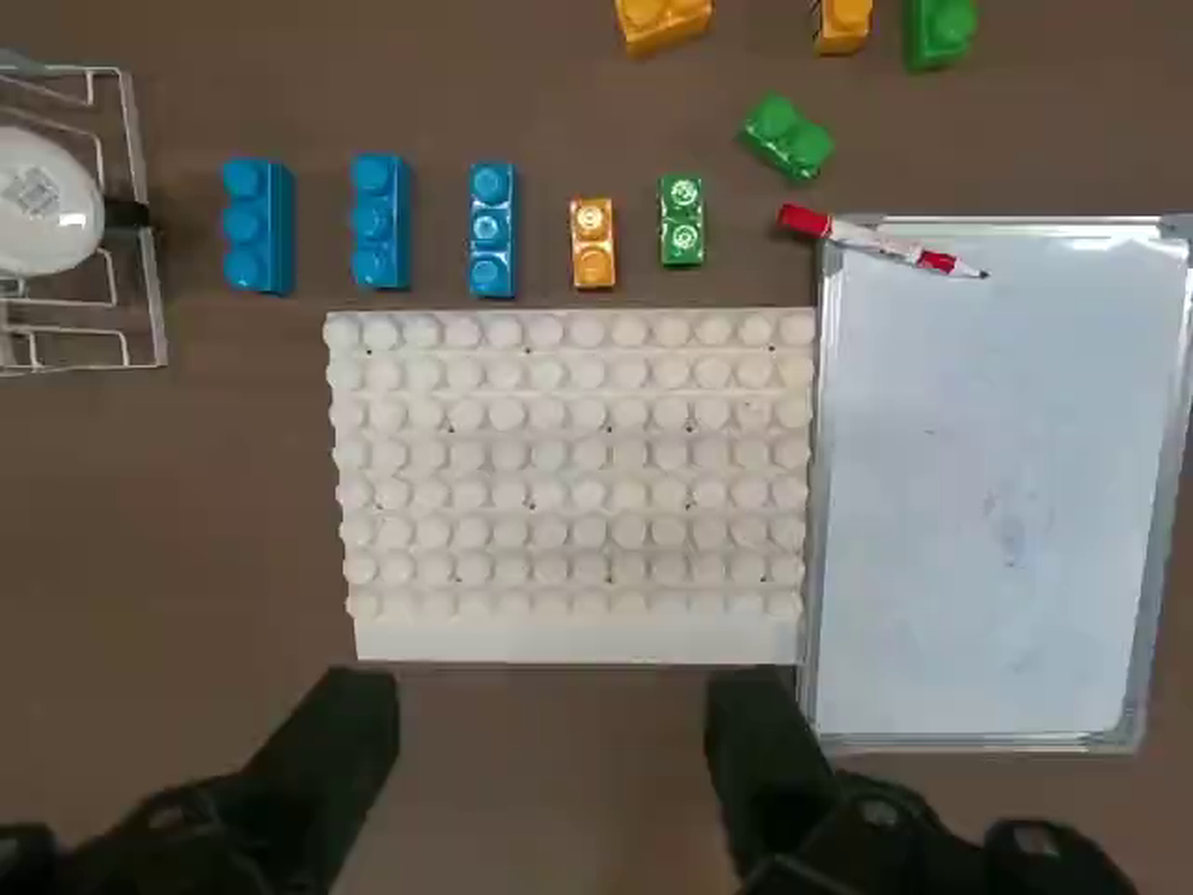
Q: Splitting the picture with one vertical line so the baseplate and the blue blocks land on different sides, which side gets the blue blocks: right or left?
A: left
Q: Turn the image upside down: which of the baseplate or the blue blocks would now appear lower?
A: the blue blocks
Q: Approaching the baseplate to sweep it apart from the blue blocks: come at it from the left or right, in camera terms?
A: left
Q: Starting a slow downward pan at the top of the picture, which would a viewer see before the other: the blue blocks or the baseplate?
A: the blue blocks
